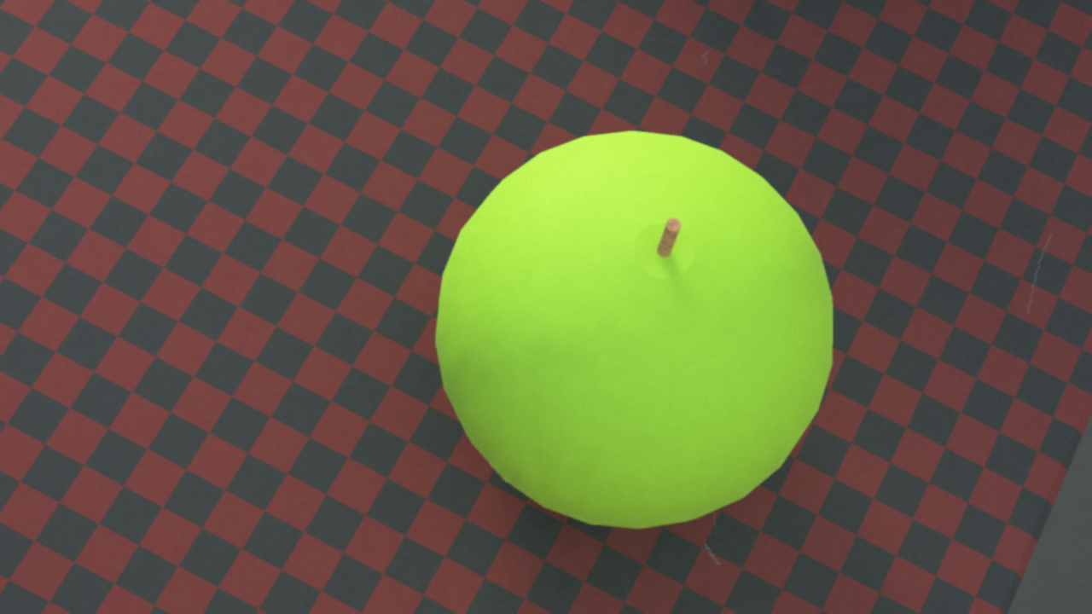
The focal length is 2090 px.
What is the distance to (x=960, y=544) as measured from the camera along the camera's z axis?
1.346 ft

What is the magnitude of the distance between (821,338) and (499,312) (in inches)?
2.28

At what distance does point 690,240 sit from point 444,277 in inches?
1.92

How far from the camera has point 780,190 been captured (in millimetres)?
438

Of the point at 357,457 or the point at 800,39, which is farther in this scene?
the point at 800,39

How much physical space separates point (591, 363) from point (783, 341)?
0.034m

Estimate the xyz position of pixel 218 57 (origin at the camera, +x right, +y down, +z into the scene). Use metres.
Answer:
(-0.068, -0.052, 0.436)

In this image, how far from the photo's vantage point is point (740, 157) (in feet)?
1.444

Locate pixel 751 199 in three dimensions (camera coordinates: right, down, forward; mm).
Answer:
(36, -19, 366)

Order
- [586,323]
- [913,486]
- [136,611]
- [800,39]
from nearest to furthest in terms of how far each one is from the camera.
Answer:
[586,323] < [136,611] < [913,486] < [800,39]

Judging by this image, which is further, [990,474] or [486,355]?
[990,474]

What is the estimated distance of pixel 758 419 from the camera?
14.11 inches

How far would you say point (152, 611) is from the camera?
38.7cm

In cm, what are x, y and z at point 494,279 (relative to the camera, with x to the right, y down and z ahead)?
(-0.9, -0.5, 36.0)

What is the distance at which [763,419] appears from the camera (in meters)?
0.359

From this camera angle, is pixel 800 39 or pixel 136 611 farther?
pixel 800 39

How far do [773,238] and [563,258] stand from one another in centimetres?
3.8

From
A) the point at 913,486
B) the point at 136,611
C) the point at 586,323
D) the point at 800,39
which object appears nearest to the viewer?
the point at 586,323

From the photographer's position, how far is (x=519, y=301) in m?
0.355

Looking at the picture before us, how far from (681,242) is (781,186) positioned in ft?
0.292

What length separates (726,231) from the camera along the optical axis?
358 mm

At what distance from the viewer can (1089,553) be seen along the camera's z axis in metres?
1.212

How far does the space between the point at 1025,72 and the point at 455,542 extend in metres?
0.166
